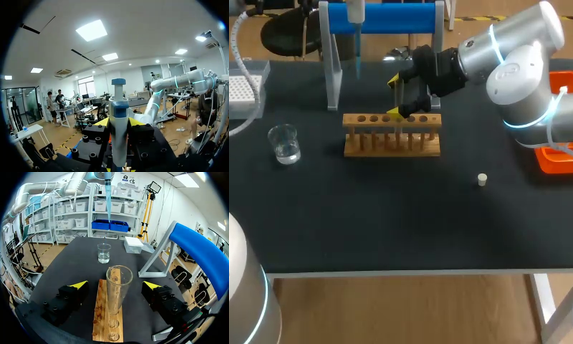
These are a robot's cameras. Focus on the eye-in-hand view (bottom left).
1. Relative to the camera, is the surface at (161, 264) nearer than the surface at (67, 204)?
Yep
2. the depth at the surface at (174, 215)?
1.80 m
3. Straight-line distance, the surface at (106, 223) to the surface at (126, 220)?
0.61 m
